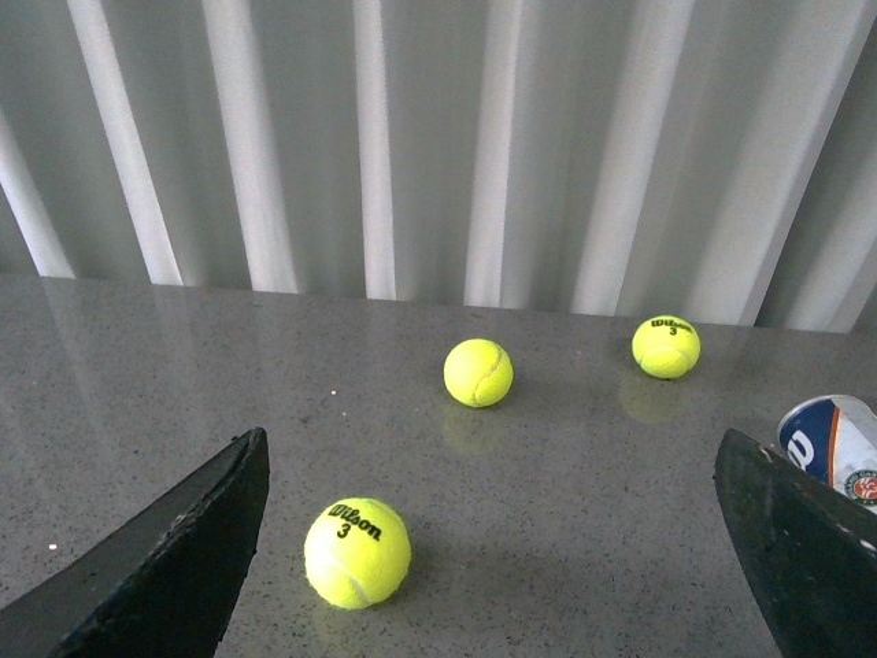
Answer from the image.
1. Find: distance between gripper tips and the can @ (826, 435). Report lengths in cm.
43.7 cm
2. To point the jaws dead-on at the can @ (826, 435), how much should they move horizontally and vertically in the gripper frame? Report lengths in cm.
right 29.4 cm, then down 20.7 cm
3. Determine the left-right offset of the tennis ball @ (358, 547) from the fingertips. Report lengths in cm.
left 5.7 cm
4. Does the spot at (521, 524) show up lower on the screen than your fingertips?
yes
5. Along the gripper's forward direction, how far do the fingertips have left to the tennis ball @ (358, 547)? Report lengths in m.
0.144 m
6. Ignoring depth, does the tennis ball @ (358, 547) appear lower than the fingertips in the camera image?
yes
